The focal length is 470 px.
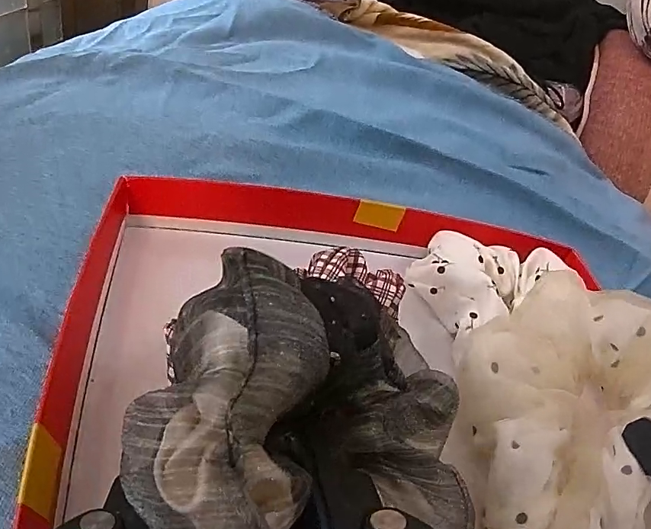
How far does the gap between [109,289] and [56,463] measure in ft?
0.265

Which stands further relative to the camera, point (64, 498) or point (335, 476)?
point (64, 498)

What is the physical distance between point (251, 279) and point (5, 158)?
23.1 cm

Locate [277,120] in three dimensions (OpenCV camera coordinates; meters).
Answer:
(-0.033, -0.107, 0.333)

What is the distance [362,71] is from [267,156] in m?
0.205

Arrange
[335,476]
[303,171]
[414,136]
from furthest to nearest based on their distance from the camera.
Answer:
1. [414,136]
2. [303,171]
3. [335,476]

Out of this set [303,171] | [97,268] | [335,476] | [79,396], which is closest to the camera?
[335,476]

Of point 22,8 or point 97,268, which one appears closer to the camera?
point 97,268

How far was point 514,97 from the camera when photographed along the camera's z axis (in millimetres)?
507

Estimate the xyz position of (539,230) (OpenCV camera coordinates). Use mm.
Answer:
(160, -28, 324)

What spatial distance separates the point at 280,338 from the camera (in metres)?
0.096

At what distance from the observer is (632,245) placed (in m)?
0.333

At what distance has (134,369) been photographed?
0.514 ft

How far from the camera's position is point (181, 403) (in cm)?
8.1

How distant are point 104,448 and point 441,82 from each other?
453 mm

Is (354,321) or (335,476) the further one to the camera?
(354,321)

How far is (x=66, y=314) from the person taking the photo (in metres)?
0.136

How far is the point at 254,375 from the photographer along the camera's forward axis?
0.087 m

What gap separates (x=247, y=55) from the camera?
1.368 ft

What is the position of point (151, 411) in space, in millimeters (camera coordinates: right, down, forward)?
(-32, 28, 80)

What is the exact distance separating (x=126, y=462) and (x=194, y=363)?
0.026 m

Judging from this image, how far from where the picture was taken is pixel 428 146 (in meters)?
0.346

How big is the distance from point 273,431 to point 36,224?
181 mm
